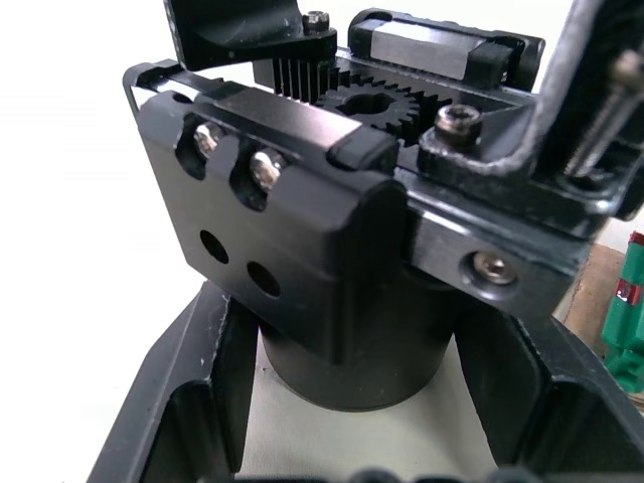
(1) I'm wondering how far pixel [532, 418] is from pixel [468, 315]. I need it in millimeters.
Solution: 21 mm
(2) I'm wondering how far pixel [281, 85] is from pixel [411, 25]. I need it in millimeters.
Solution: 27 mm
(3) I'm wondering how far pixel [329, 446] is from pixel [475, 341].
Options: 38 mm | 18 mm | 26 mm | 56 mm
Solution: 38 mm
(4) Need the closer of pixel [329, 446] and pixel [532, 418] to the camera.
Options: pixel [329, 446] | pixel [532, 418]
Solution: pixel [532, 418]
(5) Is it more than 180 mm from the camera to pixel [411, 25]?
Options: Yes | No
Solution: No
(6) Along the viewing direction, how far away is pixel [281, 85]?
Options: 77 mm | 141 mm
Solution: 77 mm
